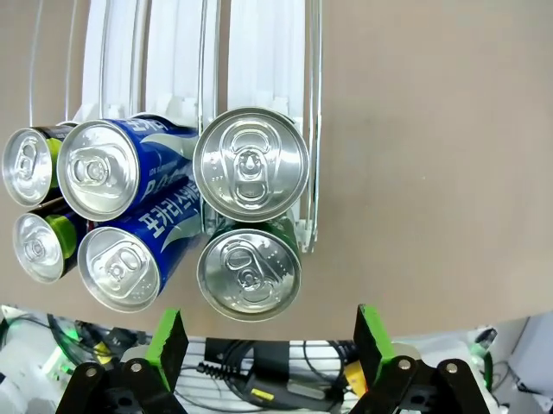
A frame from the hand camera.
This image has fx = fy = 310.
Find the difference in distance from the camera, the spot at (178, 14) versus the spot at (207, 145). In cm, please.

9.8

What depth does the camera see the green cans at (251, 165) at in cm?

13.4

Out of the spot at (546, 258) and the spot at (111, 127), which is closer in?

spot at (111, 127)

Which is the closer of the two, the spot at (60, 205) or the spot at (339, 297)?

spot at (60, 205)

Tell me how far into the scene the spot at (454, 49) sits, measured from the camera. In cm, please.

24.1

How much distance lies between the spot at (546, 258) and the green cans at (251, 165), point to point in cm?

40.9

